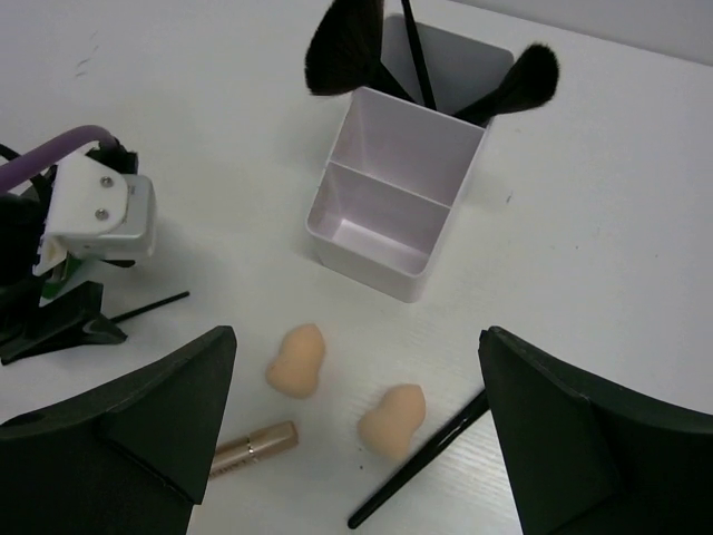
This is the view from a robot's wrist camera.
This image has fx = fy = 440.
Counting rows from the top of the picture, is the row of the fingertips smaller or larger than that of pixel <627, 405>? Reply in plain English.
The row number is smaller for the fingertips.
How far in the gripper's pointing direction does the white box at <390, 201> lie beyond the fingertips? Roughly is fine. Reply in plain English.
0.17 m more.
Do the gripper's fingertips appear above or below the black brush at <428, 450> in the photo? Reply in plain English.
In the photo, the gripper's fingertips are above the black brush at <428, 450>.
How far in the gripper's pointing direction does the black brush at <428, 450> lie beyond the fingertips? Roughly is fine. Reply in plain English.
0.03 m more.
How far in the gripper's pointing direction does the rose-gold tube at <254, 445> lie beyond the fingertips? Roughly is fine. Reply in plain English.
0.03 m more.
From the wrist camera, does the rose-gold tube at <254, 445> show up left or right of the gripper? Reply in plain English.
For the rose-gold tube at <254, 445>, it's left.
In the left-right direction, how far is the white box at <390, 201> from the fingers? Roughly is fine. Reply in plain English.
Just about 0.02 m right.
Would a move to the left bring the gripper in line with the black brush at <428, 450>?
No.
